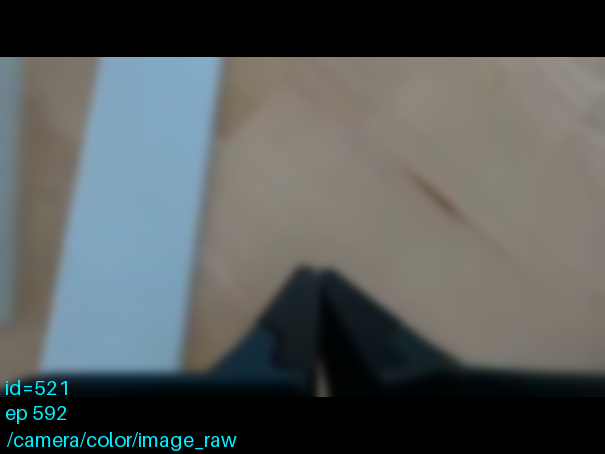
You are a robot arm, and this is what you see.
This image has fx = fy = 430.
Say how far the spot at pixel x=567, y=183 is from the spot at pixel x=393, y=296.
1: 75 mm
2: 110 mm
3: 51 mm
1: 75 mm
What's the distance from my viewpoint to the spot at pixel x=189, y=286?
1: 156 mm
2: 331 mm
1: 156 mm
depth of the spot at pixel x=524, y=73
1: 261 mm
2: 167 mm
2: 167 mm
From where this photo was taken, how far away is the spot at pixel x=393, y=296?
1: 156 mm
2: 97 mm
1: 156 mm
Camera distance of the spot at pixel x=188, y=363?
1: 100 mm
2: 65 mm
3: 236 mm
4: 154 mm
4: 154 mm
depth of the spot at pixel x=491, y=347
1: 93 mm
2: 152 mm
2: 152 mm
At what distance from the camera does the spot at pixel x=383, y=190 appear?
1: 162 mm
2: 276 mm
1: 162 mm
